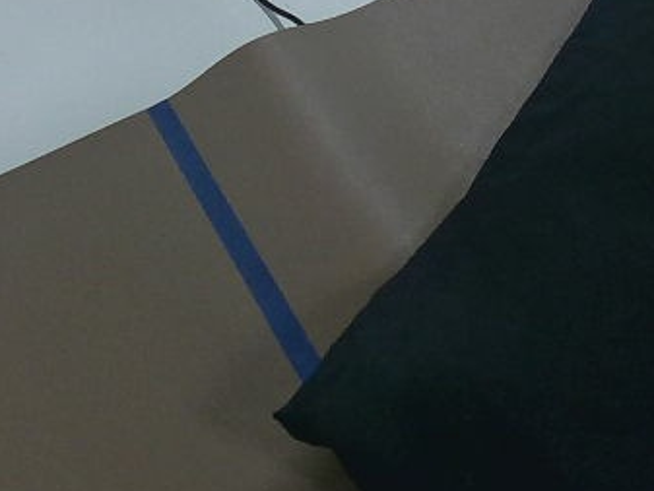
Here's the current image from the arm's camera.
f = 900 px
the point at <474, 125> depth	38 centimeters
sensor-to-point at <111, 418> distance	33 centimeters
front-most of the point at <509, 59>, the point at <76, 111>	the point at <509, 59>
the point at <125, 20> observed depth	54 centimeters
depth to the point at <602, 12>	40 centimeters
